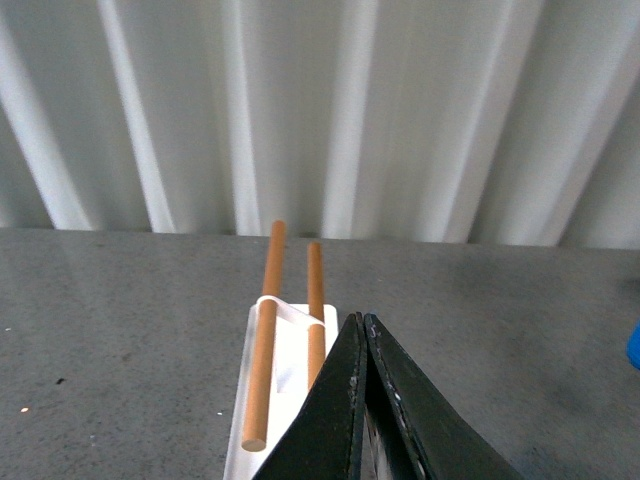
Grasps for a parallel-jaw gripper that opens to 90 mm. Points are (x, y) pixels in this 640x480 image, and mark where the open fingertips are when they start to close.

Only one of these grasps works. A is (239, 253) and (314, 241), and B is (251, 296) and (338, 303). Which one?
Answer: B

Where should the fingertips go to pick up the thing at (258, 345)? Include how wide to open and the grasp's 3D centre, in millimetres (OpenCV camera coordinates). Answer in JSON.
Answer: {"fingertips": [[246, 317], [336, 308]], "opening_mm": 79, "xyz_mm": [-24, 58, 350]}

